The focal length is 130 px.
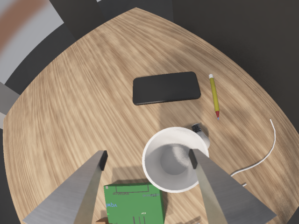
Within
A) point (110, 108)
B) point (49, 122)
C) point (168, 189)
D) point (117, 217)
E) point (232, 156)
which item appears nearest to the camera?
point (168, 189)

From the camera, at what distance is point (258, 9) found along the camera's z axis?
24.2 centimetres

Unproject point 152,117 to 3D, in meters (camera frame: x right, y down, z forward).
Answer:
(0.005, 0.011, 0.266)

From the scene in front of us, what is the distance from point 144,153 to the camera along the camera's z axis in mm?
159

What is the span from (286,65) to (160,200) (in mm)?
570

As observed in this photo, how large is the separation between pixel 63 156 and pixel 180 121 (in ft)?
0.93

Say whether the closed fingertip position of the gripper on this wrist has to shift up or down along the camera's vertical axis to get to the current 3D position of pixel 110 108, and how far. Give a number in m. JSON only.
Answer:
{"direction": "up", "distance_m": 0.037}

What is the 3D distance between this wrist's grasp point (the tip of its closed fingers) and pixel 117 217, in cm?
17.5

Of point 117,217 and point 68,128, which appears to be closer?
point 117,217

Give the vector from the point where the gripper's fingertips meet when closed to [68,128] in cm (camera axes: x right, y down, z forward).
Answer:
(-20.5, 1.1, 19.7)

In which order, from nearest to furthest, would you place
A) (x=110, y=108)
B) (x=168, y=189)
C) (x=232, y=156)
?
(x=168, y=189) < (x=232, y=156) < (x=110, y=108)

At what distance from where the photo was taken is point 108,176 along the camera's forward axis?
23.4cm

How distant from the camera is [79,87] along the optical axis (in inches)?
13.19

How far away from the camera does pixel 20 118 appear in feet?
1.17

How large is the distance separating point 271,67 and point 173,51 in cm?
41.2

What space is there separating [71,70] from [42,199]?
1.349 ft

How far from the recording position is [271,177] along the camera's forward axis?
0.556 feet

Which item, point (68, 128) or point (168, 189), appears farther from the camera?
point (68, 128)

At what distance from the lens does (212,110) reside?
249 millimetres

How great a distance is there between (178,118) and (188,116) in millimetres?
21

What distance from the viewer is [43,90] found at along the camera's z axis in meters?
0.37

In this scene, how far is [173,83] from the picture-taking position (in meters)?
0.28

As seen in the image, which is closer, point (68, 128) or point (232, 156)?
point (232, 156)

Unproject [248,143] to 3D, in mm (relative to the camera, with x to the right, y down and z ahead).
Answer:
(196, 63, 209)

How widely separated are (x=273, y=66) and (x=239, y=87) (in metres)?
0.30

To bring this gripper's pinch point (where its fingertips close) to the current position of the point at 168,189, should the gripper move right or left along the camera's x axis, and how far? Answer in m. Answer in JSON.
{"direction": "right", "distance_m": 0.023}

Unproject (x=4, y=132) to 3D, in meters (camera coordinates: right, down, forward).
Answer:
(-0.684, 0.098, 0.357)
